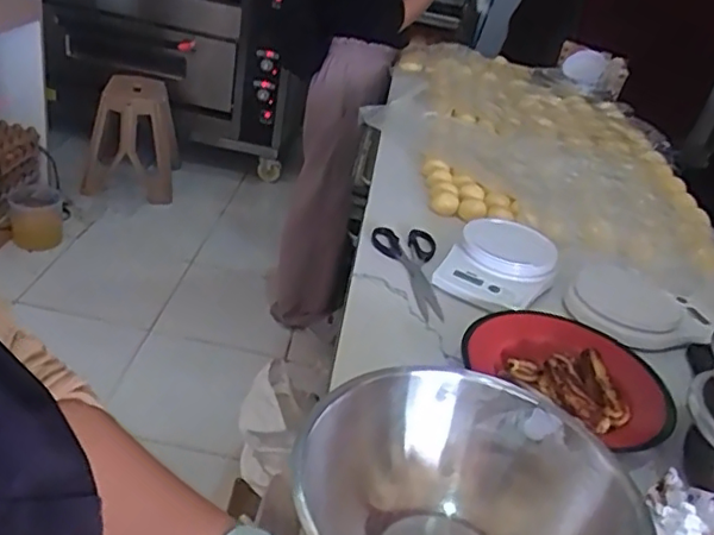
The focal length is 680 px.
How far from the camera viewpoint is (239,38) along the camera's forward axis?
2620mm

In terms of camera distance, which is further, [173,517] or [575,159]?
[575,159]

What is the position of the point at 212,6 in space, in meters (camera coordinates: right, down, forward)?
(-0.563, -1.018, 2.628)

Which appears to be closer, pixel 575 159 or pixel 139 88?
pixel 575 159

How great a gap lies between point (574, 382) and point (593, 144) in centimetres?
80.6

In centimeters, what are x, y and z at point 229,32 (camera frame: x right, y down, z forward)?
(-50.6, -93.0, 266.8)

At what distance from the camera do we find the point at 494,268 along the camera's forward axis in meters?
0.870

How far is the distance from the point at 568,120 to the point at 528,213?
1.703 ft

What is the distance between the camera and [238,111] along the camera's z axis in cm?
279.3

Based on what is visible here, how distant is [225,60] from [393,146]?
169.9 centimetres

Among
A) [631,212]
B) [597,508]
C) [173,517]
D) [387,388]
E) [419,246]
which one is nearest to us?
[173,517]

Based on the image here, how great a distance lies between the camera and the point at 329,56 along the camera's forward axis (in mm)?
1754

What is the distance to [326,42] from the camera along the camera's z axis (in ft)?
5.749

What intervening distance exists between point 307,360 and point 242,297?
0.477 m

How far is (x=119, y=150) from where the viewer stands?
256.7 cm

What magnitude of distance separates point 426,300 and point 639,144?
2.597 feet

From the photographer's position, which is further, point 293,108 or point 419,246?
point 293,108

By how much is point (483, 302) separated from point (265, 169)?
217.5cm

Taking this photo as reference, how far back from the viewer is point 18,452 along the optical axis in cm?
20.3

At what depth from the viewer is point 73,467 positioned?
0.714 feet

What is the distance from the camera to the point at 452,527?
21.37 inches

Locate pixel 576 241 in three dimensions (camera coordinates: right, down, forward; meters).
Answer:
(0.314, -0.037, 0.971)

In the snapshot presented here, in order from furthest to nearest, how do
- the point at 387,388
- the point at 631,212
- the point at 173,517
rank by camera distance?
the point at 631,212 → the point at 387,388 → the point at 173,517
